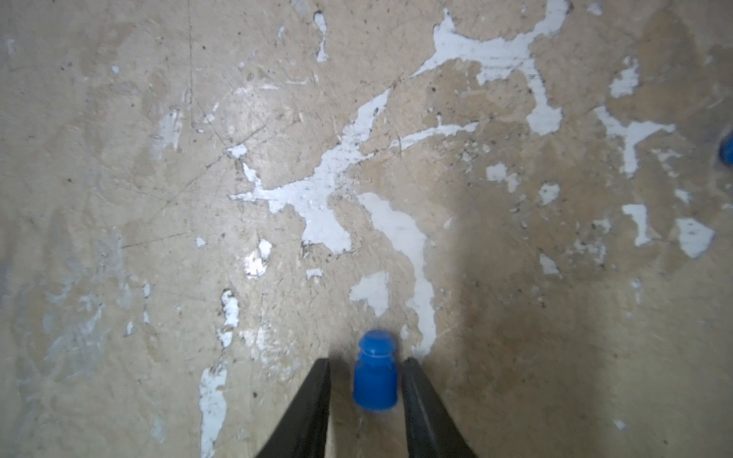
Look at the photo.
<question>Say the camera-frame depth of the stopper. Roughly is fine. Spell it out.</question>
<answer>Nine centimetres.</answer>
